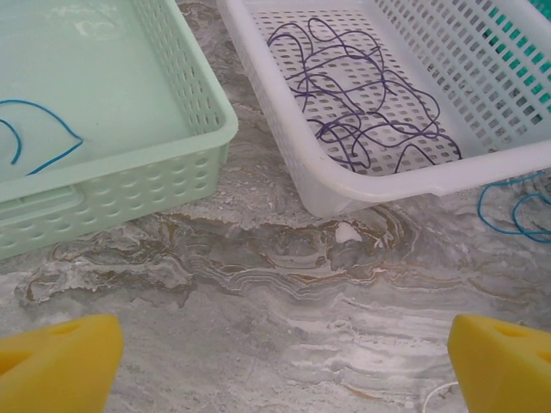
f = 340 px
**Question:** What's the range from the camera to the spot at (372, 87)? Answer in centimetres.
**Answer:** Maybe 35.2 centimetres.

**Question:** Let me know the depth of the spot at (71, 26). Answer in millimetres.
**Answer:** Maybe 316 millimetres.

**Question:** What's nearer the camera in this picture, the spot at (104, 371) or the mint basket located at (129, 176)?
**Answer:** the spot at (104, 371)

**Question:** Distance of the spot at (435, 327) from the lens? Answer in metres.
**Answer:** That's 0.244 metres.

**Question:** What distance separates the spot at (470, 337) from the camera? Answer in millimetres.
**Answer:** I'd say 84 millimetres.

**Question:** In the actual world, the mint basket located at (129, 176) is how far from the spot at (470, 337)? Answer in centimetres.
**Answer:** Roughly 17.0 centimetres.

